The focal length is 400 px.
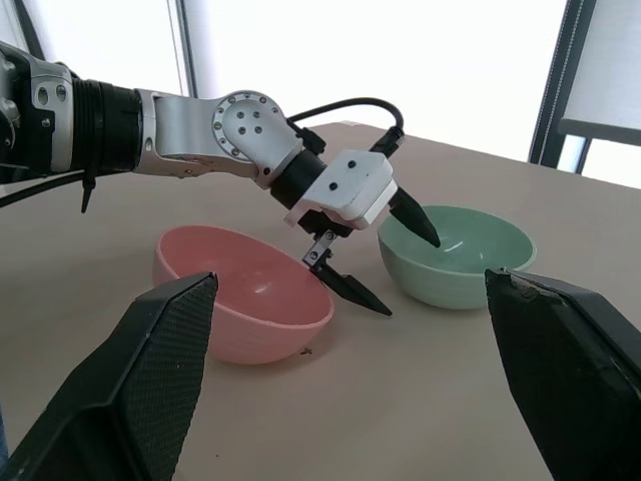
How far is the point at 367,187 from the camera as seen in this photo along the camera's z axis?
0.26 m

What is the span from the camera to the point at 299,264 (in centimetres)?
31.7

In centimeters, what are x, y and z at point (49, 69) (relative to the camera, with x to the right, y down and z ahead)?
(-16.2, -10.6, 24.2)

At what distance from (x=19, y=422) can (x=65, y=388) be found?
245 millimetres

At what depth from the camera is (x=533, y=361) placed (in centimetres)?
7.8

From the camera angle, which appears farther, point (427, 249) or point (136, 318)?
point (427, 249)

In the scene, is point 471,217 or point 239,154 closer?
point 239,154

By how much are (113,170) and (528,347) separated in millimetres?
281

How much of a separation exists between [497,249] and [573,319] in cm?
32.2

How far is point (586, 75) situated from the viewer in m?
0.77

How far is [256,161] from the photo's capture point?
0.29 m

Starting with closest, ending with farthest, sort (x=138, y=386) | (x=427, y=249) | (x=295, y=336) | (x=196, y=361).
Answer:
(x=138, y=386)
(x=196, y=361)
(x=295, y=336)
(x=427, y=249)

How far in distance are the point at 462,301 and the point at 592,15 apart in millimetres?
768

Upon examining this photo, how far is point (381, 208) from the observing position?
0.27 m

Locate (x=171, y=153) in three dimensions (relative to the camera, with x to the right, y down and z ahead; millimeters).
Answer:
(-98, -61, 274)

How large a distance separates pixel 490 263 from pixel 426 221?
9.0 cm

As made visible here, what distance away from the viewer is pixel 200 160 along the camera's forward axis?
0.933 ft

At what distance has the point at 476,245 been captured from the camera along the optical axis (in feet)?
1.25

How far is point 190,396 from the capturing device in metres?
0.08

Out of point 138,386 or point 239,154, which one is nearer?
point 138,386

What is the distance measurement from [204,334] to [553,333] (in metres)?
0.07

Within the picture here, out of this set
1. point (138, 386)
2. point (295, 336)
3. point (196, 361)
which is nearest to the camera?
point (138, 386)

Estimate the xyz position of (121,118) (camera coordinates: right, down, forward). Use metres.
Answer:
(-0.128, -0.082, 0.263)
